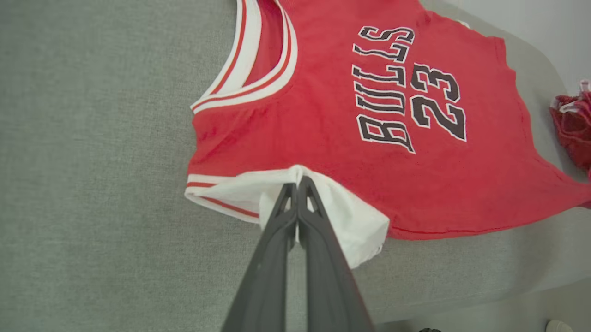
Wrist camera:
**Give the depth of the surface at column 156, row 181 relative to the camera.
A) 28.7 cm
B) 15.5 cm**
B

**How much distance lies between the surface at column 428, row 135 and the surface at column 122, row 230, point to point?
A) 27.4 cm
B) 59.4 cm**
A

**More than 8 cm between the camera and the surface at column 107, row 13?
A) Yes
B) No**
A

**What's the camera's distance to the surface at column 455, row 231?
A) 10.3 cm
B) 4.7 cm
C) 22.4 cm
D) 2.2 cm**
C

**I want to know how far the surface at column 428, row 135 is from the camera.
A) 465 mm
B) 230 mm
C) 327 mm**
B

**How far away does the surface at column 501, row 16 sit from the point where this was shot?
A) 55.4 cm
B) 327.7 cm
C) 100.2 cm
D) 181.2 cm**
A

